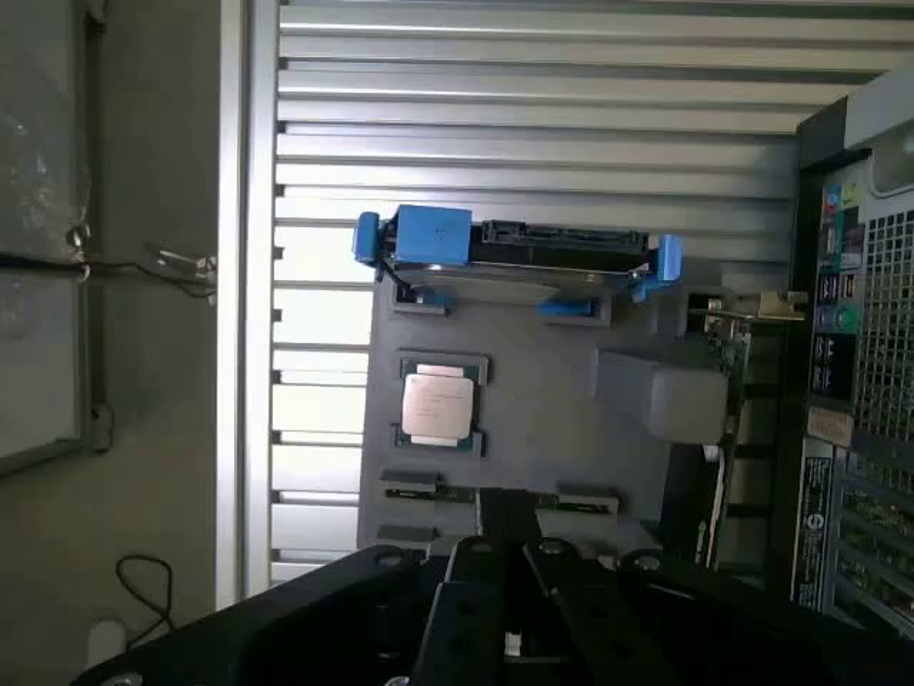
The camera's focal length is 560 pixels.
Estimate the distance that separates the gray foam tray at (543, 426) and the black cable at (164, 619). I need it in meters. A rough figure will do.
1.28
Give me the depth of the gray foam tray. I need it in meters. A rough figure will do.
0.36
